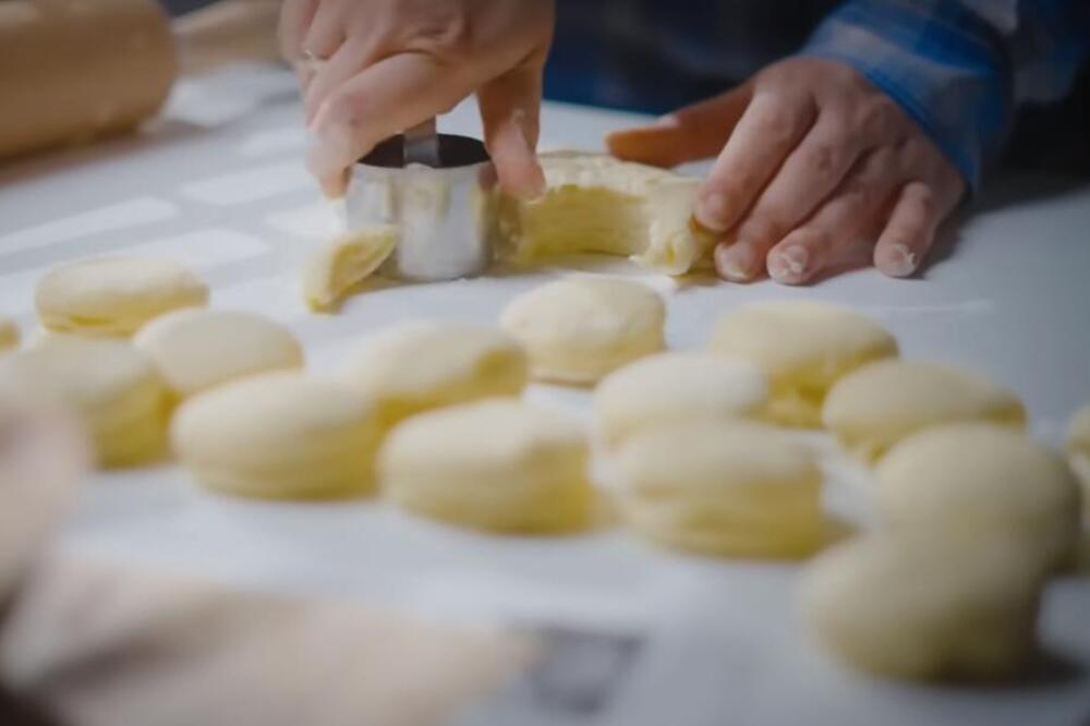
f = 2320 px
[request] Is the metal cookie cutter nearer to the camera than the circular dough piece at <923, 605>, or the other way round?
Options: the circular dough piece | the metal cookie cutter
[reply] the circular dough piece
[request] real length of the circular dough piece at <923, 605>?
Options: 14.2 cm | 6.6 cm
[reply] 6.6 cm
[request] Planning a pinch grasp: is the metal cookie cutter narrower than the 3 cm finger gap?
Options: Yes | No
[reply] No
